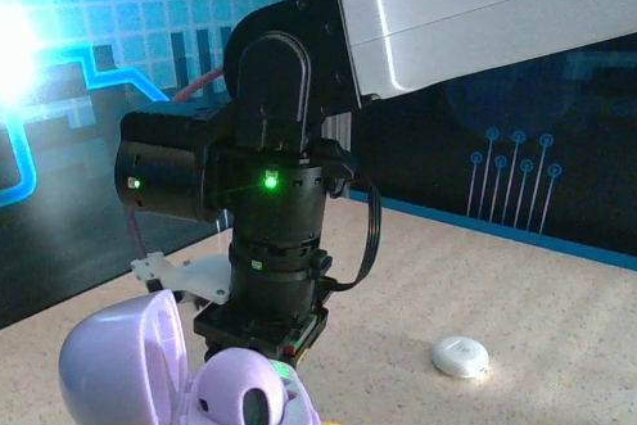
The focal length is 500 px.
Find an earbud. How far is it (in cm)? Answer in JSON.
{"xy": [240, 389], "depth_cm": 6.6}
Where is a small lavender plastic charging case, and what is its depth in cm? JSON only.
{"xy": [132, 396], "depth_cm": 6.2}
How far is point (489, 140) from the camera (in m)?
0.74
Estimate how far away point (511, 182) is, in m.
0.74
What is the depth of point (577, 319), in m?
0.53
